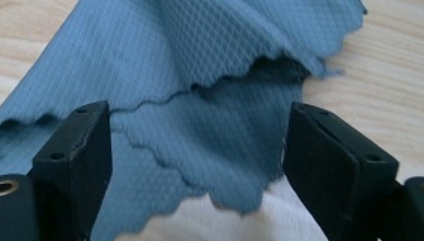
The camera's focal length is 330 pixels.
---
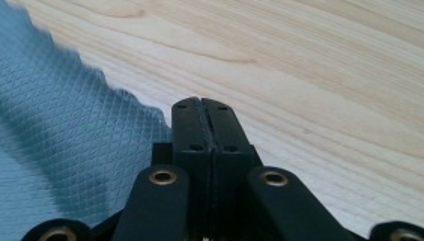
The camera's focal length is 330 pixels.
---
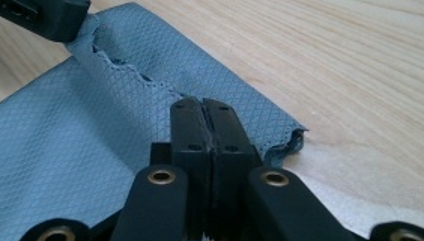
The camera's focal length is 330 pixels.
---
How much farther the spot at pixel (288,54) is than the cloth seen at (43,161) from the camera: 0.040 m.
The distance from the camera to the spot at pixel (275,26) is 0.186 m.
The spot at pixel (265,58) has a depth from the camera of 0.173 m.
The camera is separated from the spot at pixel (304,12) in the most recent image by 0.191 m.
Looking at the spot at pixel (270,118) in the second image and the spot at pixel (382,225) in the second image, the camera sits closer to the spot at pixel (382,225) in the second image.
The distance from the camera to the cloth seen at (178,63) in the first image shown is 0.146 m.
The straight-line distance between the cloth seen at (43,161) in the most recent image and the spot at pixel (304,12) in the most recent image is 0.158 m.
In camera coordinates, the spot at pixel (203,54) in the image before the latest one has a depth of 0.164 m.
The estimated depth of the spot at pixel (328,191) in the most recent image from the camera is 0.132 m.
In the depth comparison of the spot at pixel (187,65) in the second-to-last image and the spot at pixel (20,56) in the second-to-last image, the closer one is the spot at pixel (20,56) in the second-to-last image.
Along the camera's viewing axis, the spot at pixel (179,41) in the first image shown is 0.142 m out.
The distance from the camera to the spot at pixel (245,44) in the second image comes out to 0.171 m.
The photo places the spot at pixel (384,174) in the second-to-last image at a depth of 0.145 m.
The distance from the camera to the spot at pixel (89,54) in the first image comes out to 0.145 m.
